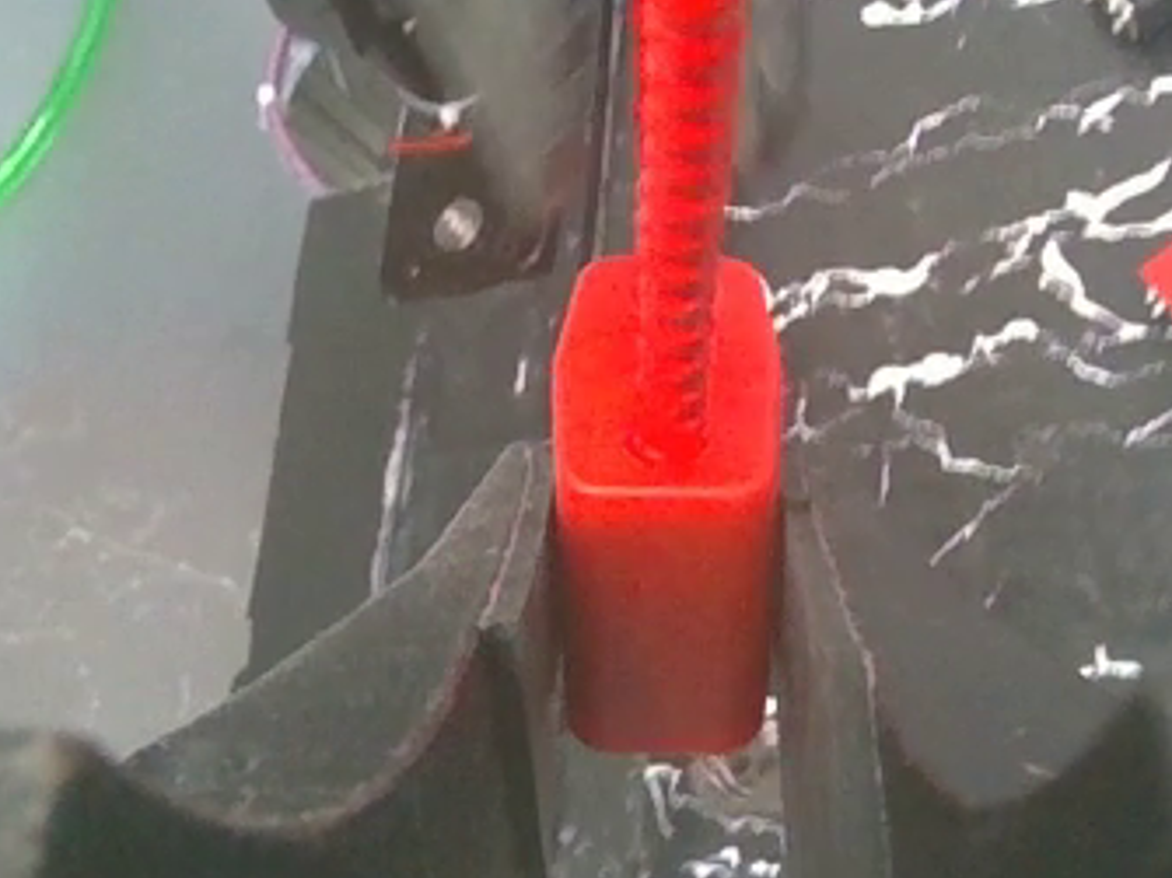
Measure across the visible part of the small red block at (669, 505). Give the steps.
Actual size ≈ 1.7 cm
Endpoints: (558, 505), (778, 505)
Size in the image = 778 - 558 = 220 px
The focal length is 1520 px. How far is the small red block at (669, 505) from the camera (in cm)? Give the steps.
Distance from the camera = focal length * actual size / size in the image = 1520 * 1.7 / 220 = 11.7 cm
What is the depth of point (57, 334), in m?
0.633
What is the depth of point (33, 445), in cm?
60.6
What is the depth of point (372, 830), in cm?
6.5
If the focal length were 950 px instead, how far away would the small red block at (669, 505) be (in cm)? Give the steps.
Distance from the camera = focal length * actual size / size in the image = 950 * 1.7 / 220 = 7.3 cm
